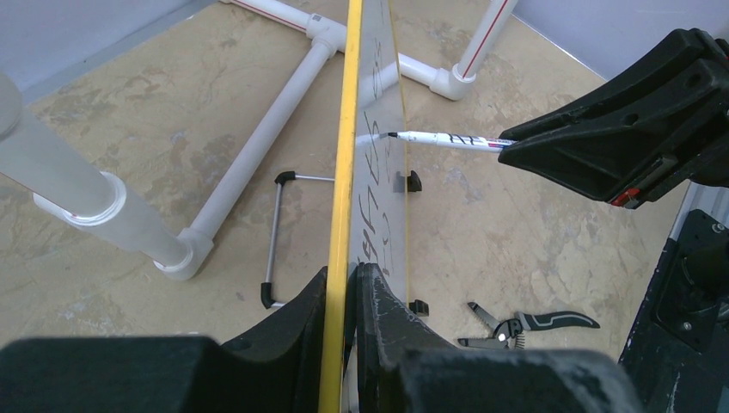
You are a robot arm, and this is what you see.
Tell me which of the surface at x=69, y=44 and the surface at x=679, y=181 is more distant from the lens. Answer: the surface at x=69, y=44
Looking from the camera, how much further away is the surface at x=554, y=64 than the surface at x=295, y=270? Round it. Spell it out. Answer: twenty-one centimetres
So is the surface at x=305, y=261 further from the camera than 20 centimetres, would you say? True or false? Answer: true
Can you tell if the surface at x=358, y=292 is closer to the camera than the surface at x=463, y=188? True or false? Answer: true
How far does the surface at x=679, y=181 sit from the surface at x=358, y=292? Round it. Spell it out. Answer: twenty-three centimetres
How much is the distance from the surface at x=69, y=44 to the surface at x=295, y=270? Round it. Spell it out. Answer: thirty-nine centimetres
